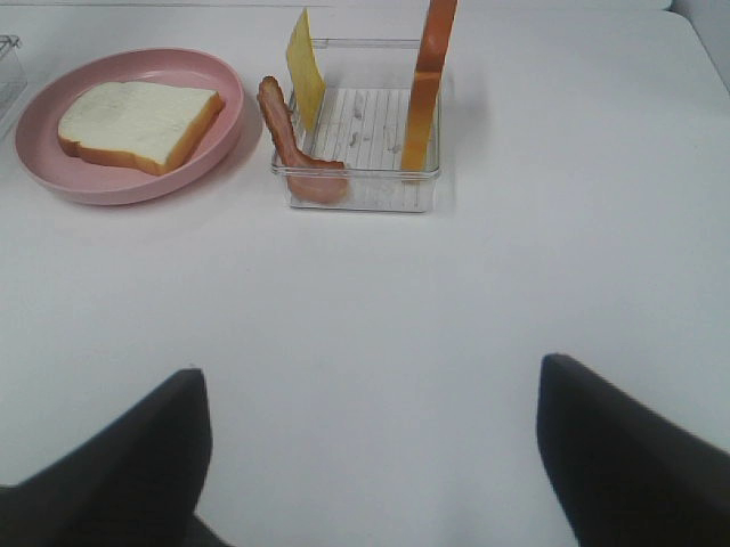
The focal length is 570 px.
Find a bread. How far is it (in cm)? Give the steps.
Pixel: (145, 125)
Endpoints: (61, 117), (203, 134)
Size in pixels = sqrt((203 - 61)**2 + (134 - 117)**2) = 143 px
Real size ~ 12.9 cm
Depth = focal length * real size / size in pixels = 570 * 12.9 / 143 = 51.4 cm
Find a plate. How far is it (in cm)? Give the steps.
Pixel: (80, 181)
Endpoints: (18, 155), (243, 99)
Size in pixels = sqrt((243 - 18)**2 + (155 - 99)**2) = 232 px
Real size ~ 19.7 cm
Depth = focal length * real size / size in pixels = 570 * 19.7 / 232 = 48.4 cm
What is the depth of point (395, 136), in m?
0.535
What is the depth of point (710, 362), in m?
0.378
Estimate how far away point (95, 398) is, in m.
0.377
